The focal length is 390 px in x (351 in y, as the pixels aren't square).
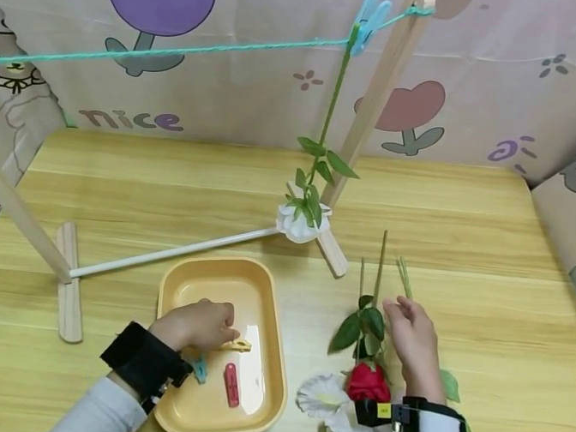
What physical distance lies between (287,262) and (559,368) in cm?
41.6

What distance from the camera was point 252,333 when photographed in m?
0.597

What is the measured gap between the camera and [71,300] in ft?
1.881

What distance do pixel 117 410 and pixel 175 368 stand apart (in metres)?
0.071

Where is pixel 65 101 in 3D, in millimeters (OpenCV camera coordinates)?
(-423, -240, 687)

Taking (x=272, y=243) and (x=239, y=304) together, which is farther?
(x=272, y=243)

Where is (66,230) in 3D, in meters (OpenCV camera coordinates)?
(-0.378, 0.029, 0.640)

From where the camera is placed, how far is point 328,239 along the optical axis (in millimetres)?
672

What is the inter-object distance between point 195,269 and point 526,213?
25.02 inches

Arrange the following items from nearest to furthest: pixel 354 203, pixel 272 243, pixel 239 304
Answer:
pixel 239 304, pixel 272 243, pixel 354 203

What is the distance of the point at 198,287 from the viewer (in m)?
0.604

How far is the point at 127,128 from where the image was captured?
2.523 feet

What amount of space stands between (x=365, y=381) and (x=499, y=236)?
0.420 metres

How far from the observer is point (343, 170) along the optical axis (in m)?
0.480

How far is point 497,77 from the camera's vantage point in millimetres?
647

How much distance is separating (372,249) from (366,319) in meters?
0.142

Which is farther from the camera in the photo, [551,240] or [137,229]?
[551,240]

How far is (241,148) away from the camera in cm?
81.6

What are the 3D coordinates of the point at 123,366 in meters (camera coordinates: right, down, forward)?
(-0.167, 0.168, 0.400)

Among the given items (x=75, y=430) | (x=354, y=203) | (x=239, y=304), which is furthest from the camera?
(x=354, y=203)

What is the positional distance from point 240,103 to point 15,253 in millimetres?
467

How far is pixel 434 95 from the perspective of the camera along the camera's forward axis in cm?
66.9

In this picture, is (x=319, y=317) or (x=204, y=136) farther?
(x=204, y=136)
